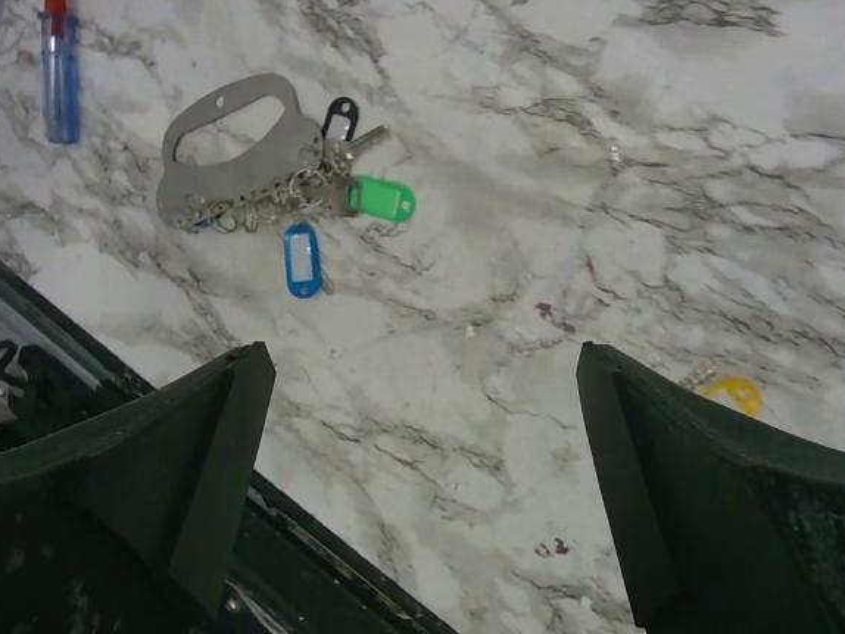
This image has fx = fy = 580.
Operator: If the gripper stays where it is, which is farther from its fingertips, the blue-tagged key @ (302, 255) or the yellow-tagged key @ (741, 390)?
Robot: the blue-tagged key
Operator: Relative to the gripper, is the green tag on the right or the left in this photo?
Robot: left
Operator: which way does the green tag move in the image to get to the yellow-tagged key @ (741, 390), up or down?
Robot: down
Operator: Would the fingertips undershoot the green tag if the gripper advanced 7.6cm? Yes or no?
Robot: yes
